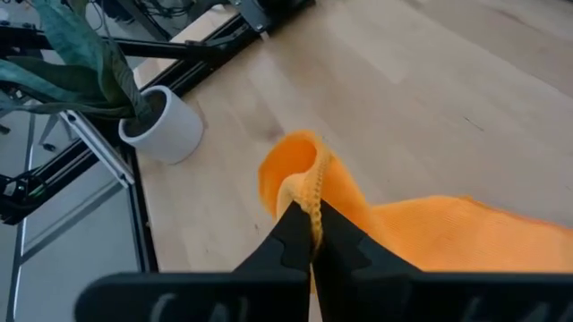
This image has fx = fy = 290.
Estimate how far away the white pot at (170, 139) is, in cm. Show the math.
Physical span ~ 9.0 cm
Opposite edges: (144, 153), (183, 101)
Span in pixels = sqrt((183 - 144)**2 + (153 - 101)**2) = 65 px
Depth = focal length * physical span / span in pixels = 290 * 9.0 / 65 = 40.2 cm
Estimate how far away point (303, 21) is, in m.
0.473
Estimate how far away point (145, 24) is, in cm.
161.3
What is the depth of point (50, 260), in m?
1.698
